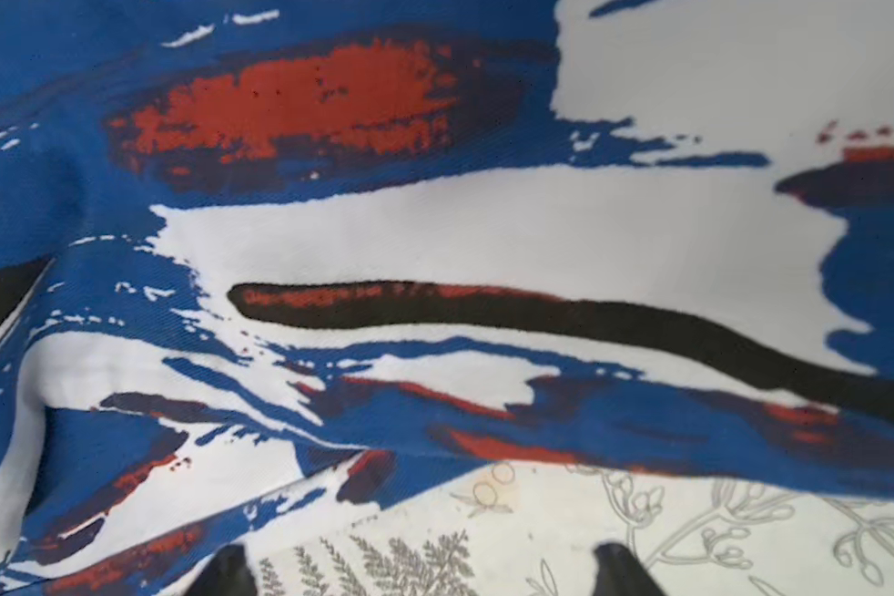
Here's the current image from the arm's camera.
[request] what in-plane offset gets the end effector aligned with the fabric at (729, 127) in the wrist cam view
[reply] right 0.06 m / up 0.05 m
[request] Does the TCP fall short of the fabric at (729, 127) after 0.09 m along its heading? (yes/no)
[reply] no
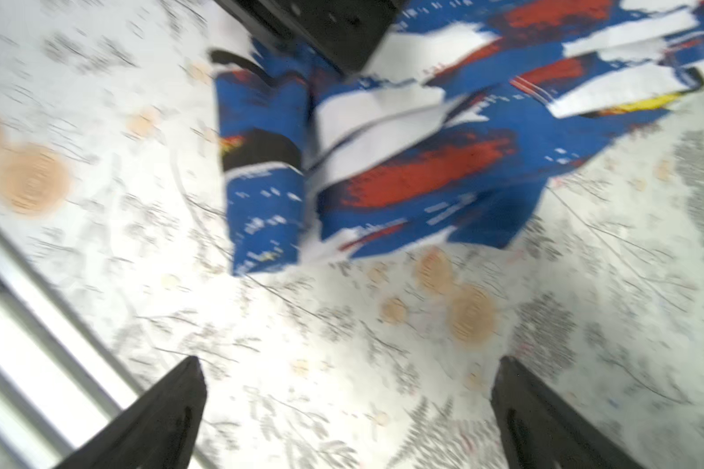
[request] what in-plane offset gets the end effector aligned with the cloth at (538, 54) in the wrist cam view
[reply] right 0.14 m / up 0.08 m
[request] Does the TCP fall short of the cloth at (538, 54) after 0.084 m along its heading? (yes/no)
[reply] yes
